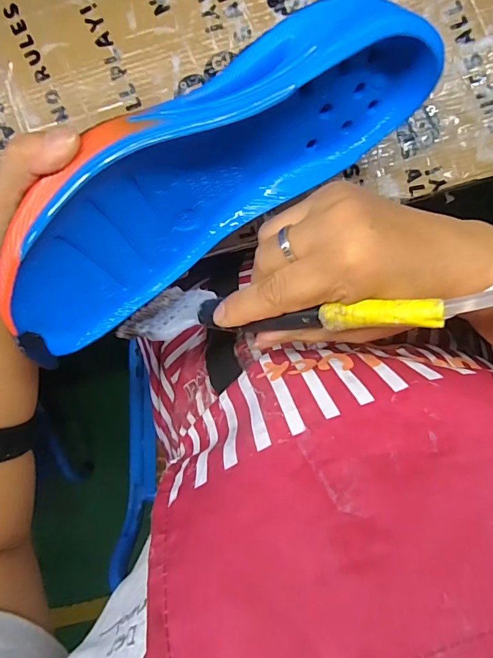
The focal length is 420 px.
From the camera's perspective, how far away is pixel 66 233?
0.21m

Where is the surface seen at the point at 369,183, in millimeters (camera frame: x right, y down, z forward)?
(96, -115, 315)

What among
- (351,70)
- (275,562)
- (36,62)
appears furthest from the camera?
(36,62)

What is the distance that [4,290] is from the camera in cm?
19.9

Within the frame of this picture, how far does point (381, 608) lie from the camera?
136mm

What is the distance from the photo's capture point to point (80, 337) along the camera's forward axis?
0.25 meters

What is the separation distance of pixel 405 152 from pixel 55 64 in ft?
0.92

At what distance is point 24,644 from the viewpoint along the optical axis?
0.710 ft

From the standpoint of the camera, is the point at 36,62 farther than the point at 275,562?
Yes

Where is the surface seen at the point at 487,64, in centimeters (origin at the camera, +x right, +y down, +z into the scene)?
(18.1, -20.0, 29.5)

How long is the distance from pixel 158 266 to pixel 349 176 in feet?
0.55

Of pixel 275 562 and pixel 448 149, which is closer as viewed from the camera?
pixel 275 562

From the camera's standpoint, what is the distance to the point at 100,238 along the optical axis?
0.23 m

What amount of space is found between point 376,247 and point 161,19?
26.7 centimetres

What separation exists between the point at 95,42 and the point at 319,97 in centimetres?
20.1

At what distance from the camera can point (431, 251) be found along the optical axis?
0.583 ft

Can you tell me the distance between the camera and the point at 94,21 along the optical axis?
0.30 meters

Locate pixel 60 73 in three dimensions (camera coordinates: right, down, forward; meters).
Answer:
(-0.144, -0.199, 0.307)

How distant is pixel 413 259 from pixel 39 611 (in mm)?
304

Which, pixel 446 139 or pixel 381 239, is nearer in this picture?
pixel 381 239

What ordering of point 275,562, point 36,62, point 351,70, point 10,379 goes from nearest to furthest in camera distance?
point 275,562
point 351,70
point 10,379
point 36,62

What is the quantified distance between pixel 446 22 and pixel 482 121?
0.08 meters

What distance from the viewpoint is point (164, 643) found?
0.15 metres
